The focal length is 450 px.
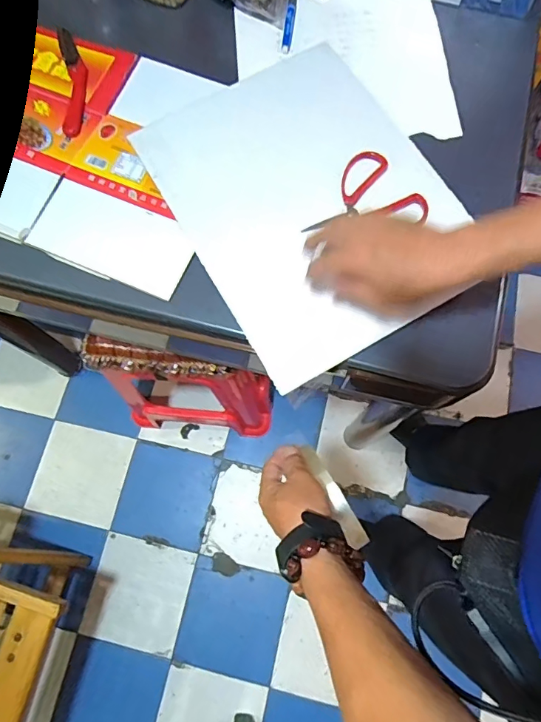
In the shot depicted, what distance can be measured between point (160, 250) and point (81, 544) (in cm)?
97.7

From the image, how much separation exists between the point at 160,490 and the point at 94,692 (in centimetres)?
48.1

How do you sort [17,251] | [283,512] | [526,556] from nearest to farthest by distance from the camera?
1. [526,556]
2. [283,512]
3. [17,251]

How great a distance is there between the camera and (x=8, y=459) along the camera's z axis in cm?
127.4

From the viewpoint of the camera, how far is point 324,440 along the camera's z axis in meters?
1.255

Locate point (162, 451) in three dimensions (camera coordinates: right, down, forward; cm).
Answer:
(-29.7, 24.8, 124.0)

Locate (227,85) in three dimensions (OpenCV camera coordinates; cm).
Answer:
(-6.0, -38.2, 62.6)

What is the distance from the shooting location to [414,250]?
15.55 inches

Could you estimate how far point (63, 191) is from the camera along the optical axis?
58.2cm

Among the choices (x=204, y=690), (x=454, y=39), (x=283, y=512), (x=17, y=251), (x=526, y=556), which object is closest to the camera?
(x=526, y=556)

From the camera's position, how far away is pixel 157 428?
1.254m

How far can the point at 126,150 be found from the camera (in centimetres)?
59.4

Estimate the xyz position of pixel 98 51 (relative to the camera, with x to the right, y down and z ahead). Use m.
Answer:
(-0.249, -0.448, 0.654)

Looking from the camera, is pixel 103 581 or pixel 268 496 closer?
pixel 268 496

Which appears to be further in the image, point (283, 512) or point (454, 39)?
point (454, 39)

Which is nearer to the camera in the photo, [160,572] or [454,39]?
[454,39]

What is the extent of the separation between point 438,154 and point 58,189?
493 millimetres

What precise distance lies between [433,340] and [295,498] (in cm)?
24.0

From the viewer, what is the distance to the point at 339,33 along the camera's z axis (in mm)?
670

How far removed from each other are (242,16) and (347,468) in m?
0.998

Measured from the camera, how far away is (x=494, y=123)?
2.054 ft

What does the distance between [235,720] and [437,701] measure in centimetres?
101.9

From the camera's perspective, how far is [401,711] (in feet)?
0.832
